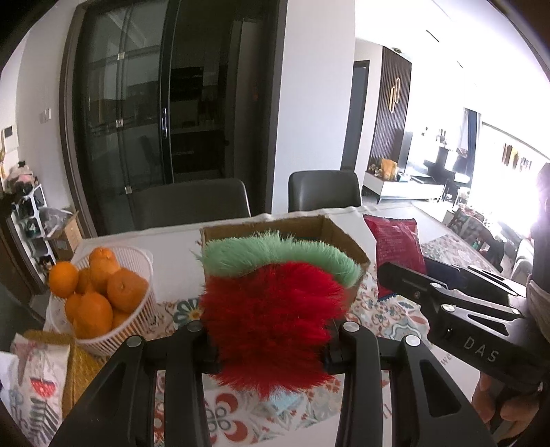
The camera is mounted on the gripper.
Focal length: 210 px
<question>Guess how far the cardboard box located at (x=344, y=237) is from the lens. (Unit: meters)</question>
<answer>0.35</answer>
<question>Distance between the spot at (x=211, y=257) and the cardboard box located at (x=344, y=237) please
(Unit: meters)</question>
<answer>0.31</answer>
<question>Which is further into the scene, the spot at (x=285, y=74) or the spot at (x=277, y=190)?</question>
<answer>spot at (x=277, y=190)</answer>
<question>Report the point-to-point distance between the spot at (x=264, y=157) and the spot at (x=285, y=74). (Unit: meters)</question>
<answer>0.64</answer>
